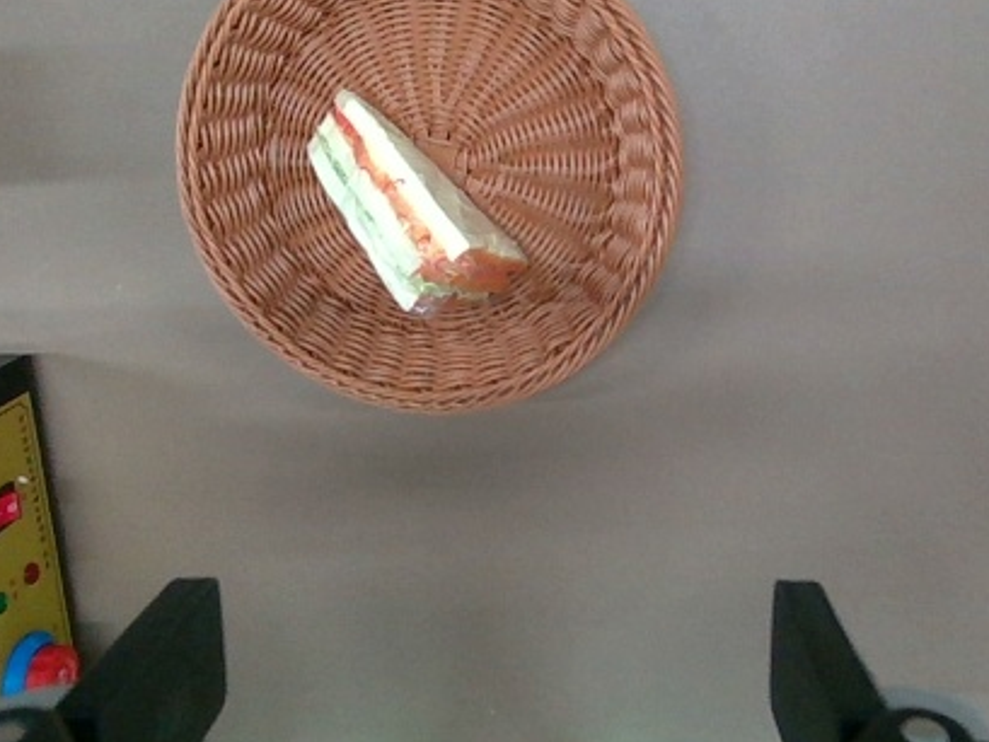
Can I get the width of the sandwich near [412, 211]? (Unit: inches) Roughly 2.5 in
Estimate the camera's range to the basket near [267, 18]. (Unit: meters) Roughly 0.539 m
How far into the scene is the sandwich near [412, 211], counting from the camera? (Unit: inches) Roughly 19.6 in
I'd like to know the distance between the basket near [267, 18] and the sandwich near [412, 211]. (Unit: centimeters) Roughly 15.3 cm
